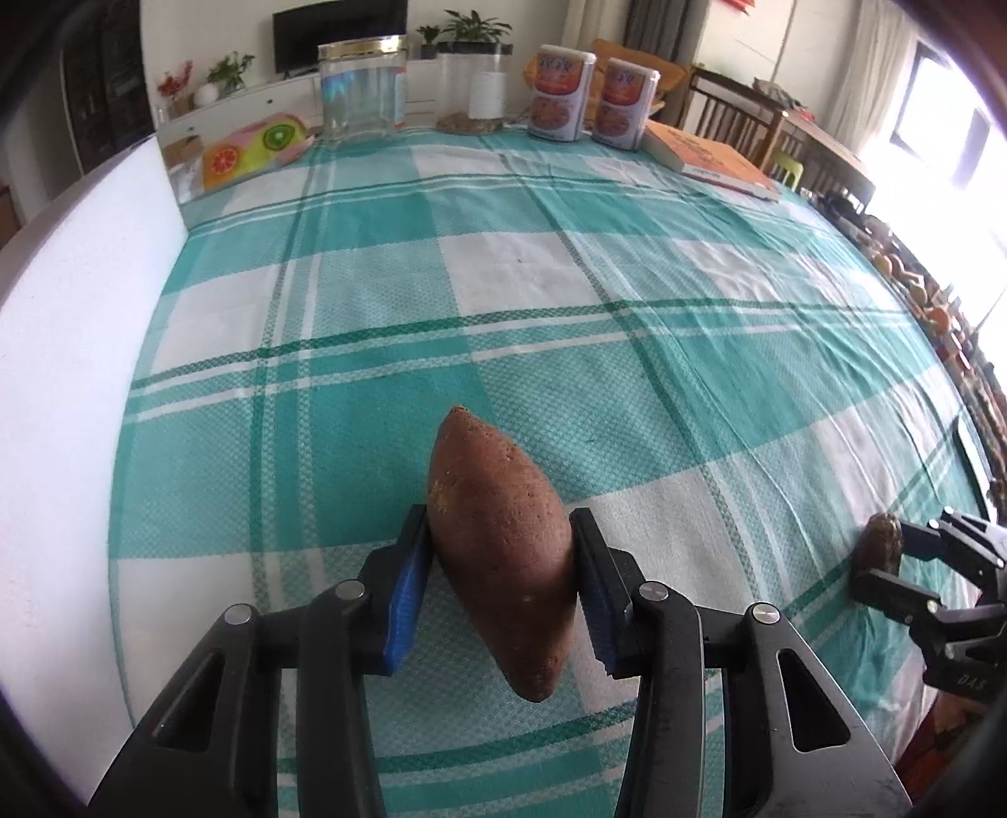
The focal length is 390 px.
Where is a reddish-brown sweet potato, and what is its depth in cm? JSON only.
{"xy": [498, 554], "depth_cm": 9.1}
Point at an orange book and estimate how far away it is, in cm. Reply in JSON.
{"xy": [715, 161], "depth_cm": 37.1}
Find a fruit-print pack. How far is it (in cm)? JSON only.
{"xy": [252, 151], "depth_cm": 25.6}
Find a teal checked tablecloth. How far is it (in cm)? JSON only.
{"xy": [567, 284], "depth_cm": 20.6}
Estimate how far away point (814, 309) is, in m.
0.247
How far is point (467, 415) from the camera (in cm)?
11.8
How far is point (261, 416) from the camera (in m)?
0.143
